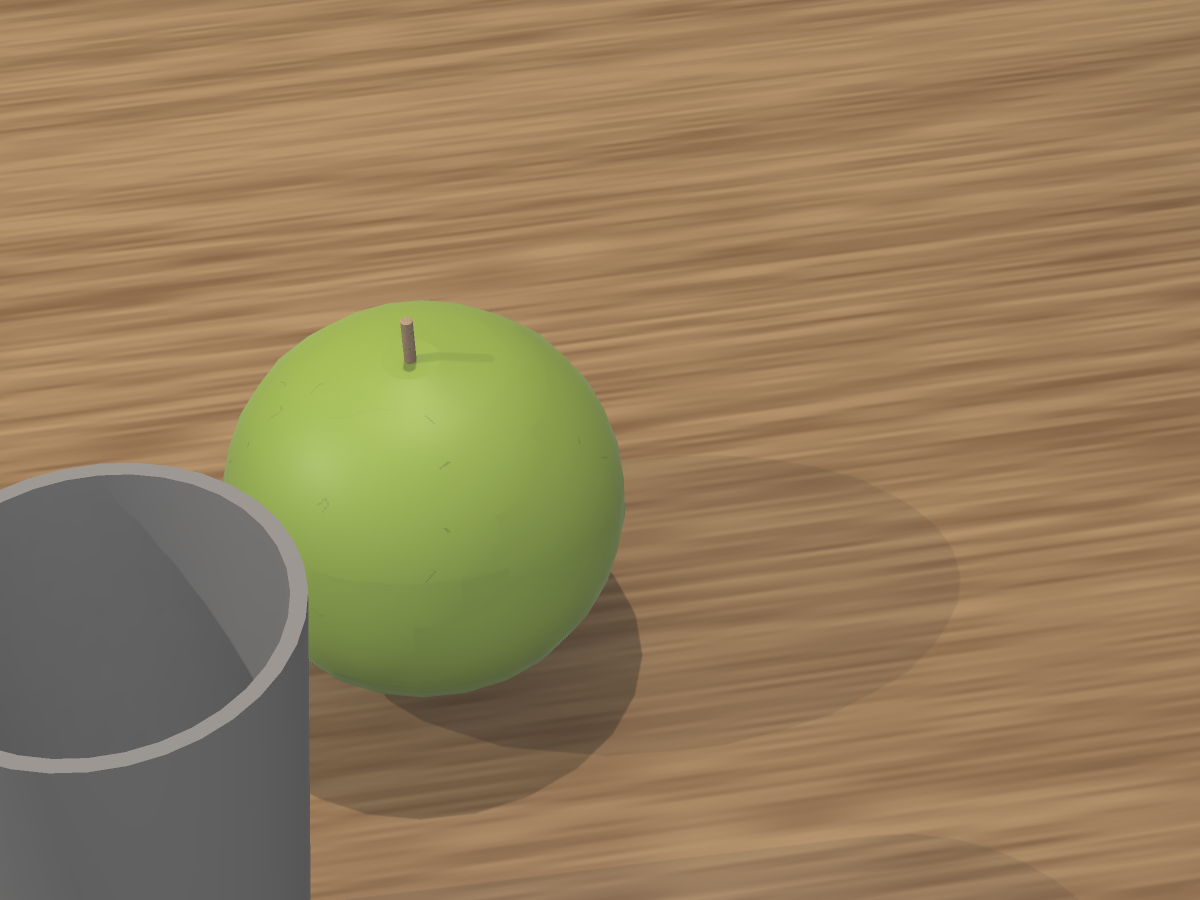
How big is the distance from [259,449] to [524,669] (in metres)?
0.07

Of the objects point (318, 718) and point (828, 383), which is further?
point (828, 383)

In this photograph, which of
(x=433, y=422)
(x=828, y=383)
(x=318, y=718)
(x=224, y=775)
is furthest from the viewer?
(x=828, y=383)

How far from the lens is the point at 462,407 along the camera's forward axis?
598 millimetres

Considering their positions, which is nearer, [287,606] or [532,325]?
[287,606]

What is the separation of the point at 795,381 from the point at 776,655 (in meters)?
0.09

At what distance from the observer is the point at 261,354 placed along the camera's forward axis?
0.72 m

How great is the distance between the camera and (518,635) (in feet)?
1.99

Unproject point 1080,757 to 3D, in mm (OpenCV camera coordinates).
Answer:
(99, 63, 625)

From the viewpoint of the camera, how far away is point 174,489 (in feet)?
1.74

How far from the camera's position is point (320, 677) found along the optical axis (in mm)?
648

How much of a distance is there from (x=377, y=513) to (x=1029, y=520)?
16.3 centimetres

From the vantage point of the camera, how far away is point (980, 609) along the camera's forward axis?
656 mm

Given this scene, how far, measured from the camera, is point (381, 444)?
594 millimetres

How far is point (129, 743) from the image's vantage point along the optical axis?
1.861 feet

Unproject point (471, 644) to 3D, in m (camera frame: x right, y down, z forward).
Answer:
(-0.026, 0.039, 0.604)

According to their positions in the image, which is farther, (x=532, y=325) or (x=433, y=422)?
(x=532, y=325)

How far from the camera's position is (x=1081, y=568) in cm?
66.4

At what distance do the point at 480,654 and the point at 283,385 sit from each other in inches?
2.65

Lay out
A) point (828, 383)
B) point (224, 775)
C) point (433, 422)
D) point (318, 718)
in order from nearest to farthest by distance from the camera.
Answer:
point (224, 775)
point (433, 422)
point (318, 718)
point (828, 383)

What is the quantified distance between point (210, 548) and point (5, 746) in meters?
0.06

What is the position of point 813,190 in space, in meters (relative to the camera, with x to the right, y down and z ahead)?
(0.054, -0.065, 0.764)

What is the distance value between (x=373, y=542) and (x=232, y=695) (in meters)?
0.05
